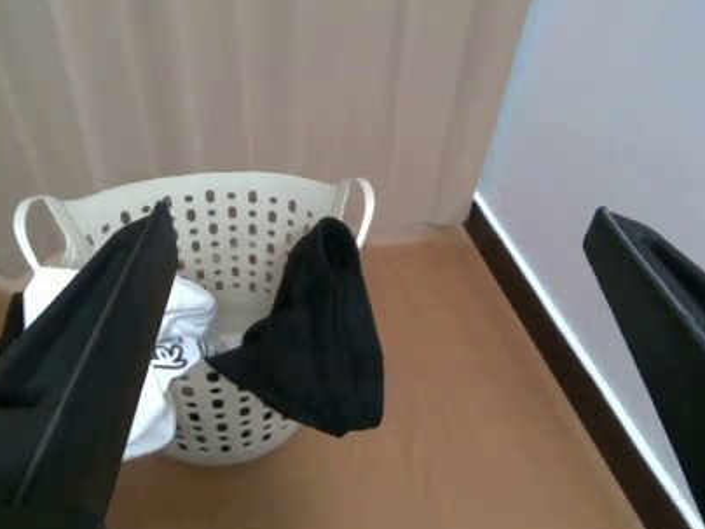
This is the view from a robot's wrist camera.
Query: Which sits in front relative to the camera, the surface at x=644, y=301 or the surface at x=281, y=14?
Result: surface at x=644, y=301
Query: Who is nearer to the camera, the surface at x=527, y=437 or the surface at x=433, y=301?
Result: surface at x=527, y=437
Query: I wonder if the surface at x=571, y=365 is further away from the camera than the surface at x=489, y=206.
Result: no
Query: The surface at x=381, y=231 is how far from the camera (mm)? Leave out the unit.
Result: 1280
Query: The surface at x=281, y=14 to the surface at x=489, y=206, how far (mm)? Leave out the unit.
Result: 596
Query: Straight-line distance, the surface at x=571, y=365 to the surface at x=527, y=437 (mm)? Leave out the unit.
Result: 158
